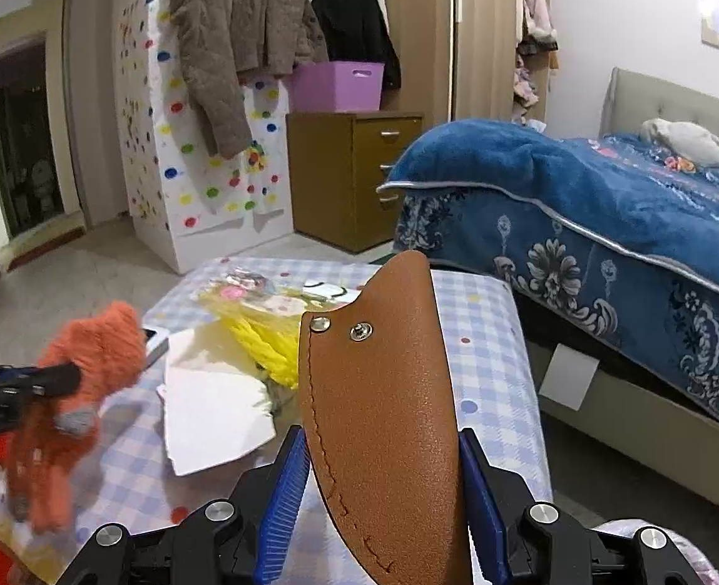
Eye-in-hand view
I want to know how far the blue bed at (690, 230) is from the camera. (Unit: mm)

374 mm.

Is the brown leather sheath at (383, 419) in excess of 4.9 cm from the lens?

Yes.

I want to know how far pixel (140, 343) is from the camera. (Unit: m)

0.250 m.

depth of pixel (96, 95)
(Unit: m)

2.126 m.

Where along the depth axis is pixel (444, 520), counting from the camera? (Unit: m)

0.086 m.

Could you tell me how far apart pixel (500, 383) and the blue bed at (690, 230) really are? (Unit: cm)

36.3 cm.

